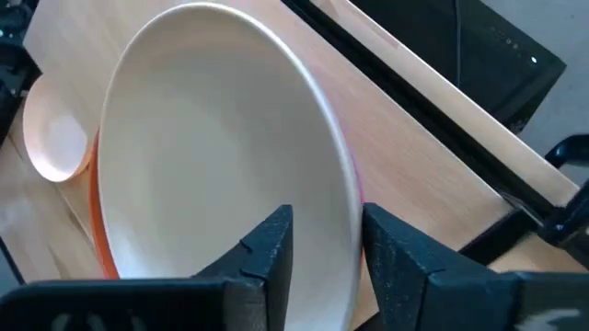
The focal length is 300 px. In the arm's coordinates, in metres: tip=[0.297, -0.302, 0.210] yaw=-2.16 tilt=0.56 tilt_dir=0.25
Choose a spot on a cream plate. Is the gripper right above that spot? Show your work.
Cream plate: at (222, 146)
Going straight down, the gripper lands at: (340, 211)
Error right in the image ≈ -0.074 m
Error up in the image ≈ 0.029 m
Image right, in the arm's axes = (cos(yaw), sin(yaw)) = (cos(-2.16), sin(-2.16)) = (-0.556, -0.831)
Image up, in the arm's axes = (-sin(yaw), cos(yaw)) = (0.831, -0.556)
Move = error right × image right + error up × image up = -0.074 × (-0.556, -0.831) + 0.029 × (0.831, -0.556) = (0.065, 0.045) m
Target = tip + move = (0.297, -0.302) + (0.065, 0.045) = (0.362, -0.257) m
Length of the move = √(0.065² + 0.045²) = 0.079 m
Lined up (within 0.02 m)? 0.079 ≥ 0.02, so no
